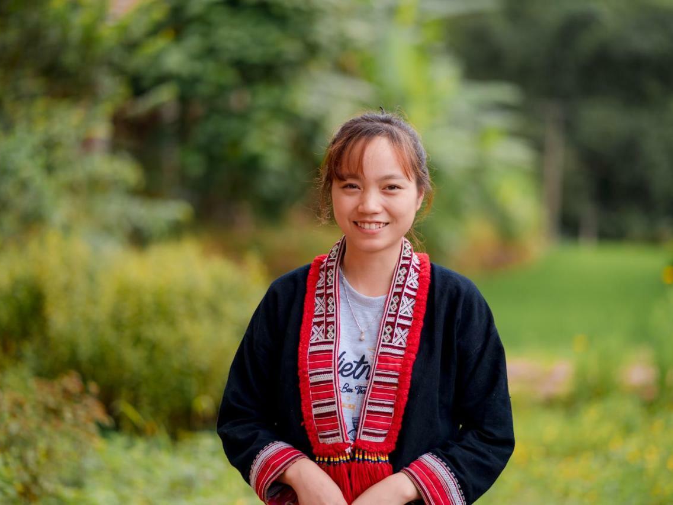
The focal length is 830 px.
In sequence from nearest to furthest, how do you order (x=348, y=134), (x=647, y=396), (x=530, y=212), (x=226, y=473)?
(x=348, y=134)
(x=226, y=473)
(x=647, y=396)
(x=530, y=212)

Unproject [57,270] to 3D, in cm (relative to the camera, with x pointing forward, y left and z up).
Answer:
(537, 181, -12)

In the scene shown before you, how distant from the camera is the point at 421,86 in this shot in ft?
42.9

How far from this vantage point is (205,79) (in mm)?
10041

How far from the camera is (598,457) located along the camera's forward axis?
5189 millimetres

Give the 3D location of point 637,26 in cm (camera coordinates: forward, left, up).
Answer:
(3252, -1186, 888)

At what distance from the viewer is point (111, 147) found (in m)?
10.7

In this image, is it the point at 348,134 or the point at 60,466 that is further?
the point at 60,466

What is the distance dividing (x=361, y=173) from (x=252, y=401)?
60 centimetres

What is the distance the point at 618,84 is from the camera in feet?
110

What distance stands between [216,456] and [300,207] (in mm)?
7316

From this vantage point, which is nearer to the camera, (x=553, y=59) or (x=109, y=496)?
(x=109, y=496)

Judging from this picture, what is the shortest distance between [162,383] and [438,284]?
3473mm

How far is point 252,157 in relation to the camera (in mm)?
10053

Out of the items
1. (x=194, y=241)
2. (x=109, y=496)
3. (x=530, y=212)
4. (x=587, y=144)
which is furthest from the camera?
(x=587, y=144)

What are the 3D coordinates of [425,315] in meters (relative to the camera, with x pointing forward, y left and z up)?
(1.90, -0.20, -0.14)

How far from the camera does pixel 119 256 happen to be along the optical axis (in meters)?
6.00

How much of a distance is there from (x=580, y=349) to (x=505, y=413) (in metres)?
4.74

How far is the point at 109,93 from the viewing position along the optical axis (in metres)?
7.16

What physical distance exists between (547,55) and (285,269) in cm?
2528

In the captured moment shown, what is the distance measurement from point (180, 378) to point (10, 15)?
10.3ft

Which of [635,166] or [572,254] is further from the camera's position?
[635,166]

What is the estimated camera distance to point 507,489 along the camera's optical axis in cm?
472
